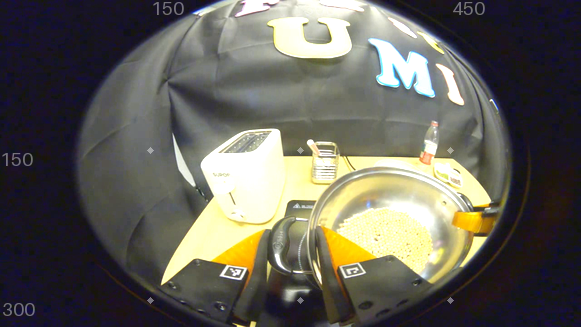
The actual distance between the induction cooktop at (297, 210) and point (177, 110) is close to 66 centimeters.
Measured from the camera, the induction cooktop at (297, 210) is 28 centimeters away.
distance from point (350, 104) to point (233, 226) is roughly 59 centimeters
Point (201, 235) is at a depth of 26 centimeters.
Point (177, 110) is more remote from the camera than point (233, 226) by 15 centimeters.
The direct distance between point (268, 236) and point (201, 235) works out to 26 centimeters.
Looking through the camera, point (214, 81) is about 42 centimeters away.
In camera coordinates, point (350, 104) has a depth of 48 centimeters.
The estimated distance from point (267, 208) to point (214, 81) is 56 centimeters.
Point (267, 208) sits 29 centimeters from the camera.
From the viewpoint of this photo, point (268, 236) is 13 centimeters away.
